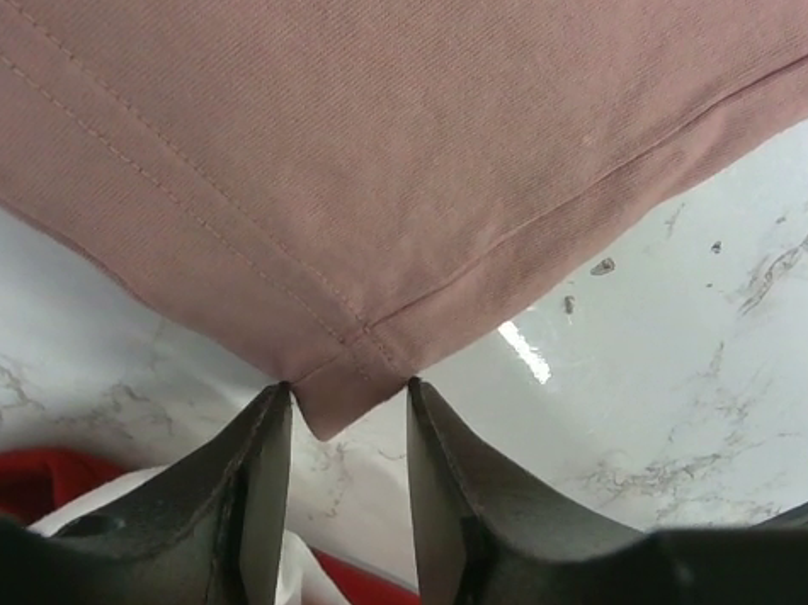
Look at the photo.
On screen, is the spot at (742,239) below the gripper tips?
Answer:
No.
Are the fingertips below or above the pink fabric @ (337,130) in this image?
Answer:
In the image, the fingertips are below the pink fabric @ (337,130).
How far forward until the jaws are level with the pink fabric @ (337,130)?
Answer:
1.6 centimetres along the approach axis.
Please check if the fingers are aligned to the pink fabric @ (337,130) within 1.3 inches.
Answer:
No
